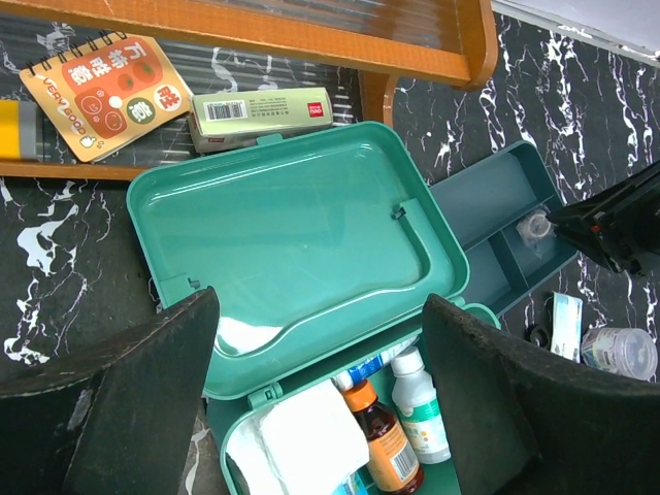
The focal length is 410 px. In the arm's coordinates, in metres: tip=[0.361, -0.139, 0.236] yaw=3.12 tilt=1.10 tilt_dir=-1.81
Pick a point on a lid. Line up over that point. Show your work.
Lid: pixel (322, 241)
Where the gripper would land: (243, 311)
Error right in the picture: about 0.059 m
Error up in the picture: about 0.053 m
Picture right, in the arm's axes = (cos(yaw), sin(yaw)) = (cos(3.12), sin(3.12)) = (-1.000, 0.022)
Picture up, in the arm's axes = (-sin(yaw), cos(yaw)) = (-0.022, -1.000)
Move = error right * picture right + error up * picture up = 0.059 * (-1.000, 0.022) + 0.053 * (-0.022, -1.000) = (-0.060, -0.052) m
Goal = tip + move = (0.361, -0.139) + (-0.060, -0.052) = (0.301, -0.191) m
Distance to move = sqrt((-0.060)^2 + (-0.052)^2) = 0.079 m
Already lined up (within 0.02 m)? 0.079 >= 0.02, so no
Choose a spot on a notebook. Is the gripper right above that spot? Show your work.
Notebook: pixel (106, 92)
Where the gripper would land: (243, 311)
Error right in the picture: about -0.104 m
Error up in the picture: about 0.174 m
Picture right, in the arm's axes = (cos(yaw), sin(yaw)) = (cos(3.12), sin(3.12)) = (-1.000, 0.022)
Picture up, in the arm's axes = (-sin(yaw), cos(yaw)) = (-0.022, -1.000)
Move = error right * picture right + error up * picture up = -0.104 * (-1.000, 0.022) + 0.174 * (-0.022, -1.000) = (0.100, -0.176) m
Goal = tip + move = (0.361, -0.139) + (0.100, -0.176) = (0.461, -0.315) m
Distance to move = sqrt(0.100^2 + (-0.176)^2) = 0.202 m
Lined up (within 0.02 m)? 0.202 >= 0.02, so no
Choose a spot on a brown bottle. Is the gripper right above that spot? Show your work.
Brown bottle: pixel (395, 469)
Where the gripper would land: (243, 311)
Error right in the picture: about 0.142 m
Error up in the picture: about -0.129 m
Picture right, in the arm's axes = (cos(yaw), sin(yaw)) = (cos(3.12), sin(3.12)) = (-1.000, 0.022)
Picture up, in the arm's axes = (-sin(yaw), cos(yaw)) = (-0.022, -1.000)
Move = error right * picture right + error up * picture up = 0.142 * (-1.000, 0.022) + (-0.129) * (-0.022, -1.000) = (-0.139, 0.132) m
Goal = tip + move = (0.361, -0.139) + (-0.139, 0.132) = (0.222, -0.007) m
Distance to move = sqrt((-0.139)^2 + 0.132^2) = 0.192 m
Lined up (within 0.02 m)? 0.192 >= 0.02, so no
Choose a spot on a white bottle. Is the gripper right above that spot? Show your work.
White bottle: pixel (414, 394)
Where the gripper would land: (243, 311)
Error right in the picture: about 0.165 m
Error up in the picture: about -0.069 m
Picture right, in the arm's axes = (cos(yaw), sin(yaw)) = (cos(3.12), sin(3.12)) = (-1.000, 0.022)
Picture up, in the arm's axes = (-sin(yaw), cos(yaw)) = (-0.022, -1.000)
Move = error right * picture right + error up * picture up = 0.165 * (-1.000, 0.022) + (-0.069) * (-0.022, -1.000) = (-0.163, 0.073) m
Goal = tip + move = (0.361, -0.139) + (-0.163, 0.073) = (0.198, -0.066) m
Distance to move = sqrt((-0.163)^2 + 0.073^2) = 0.179 m
Lined up (within 0.02 m)? 0.179 >= 0.02, so no
